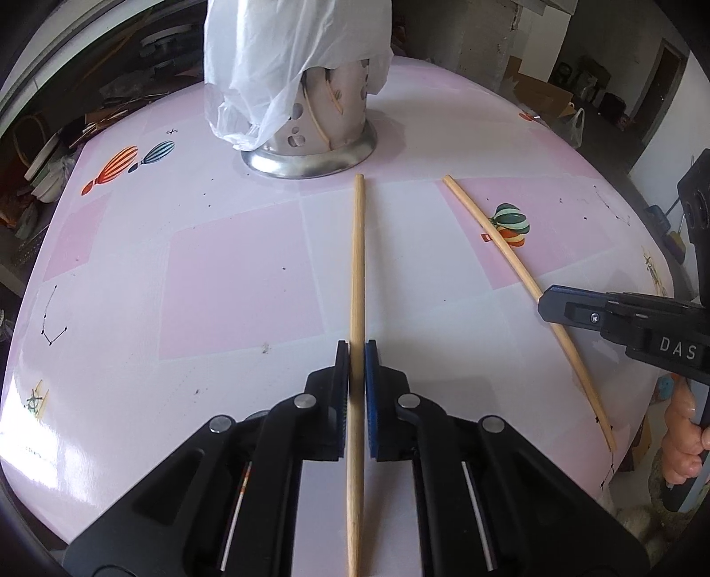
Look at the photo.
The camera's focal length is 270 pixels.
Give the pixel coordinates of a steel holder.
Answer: (330, 120)
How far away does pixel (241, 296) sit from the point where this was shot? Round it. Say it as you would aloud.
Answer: fourteen centimetres
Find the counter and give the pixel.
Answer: (230, 275)
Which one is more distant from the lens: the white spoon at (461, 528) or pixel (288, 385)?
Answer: not in frame
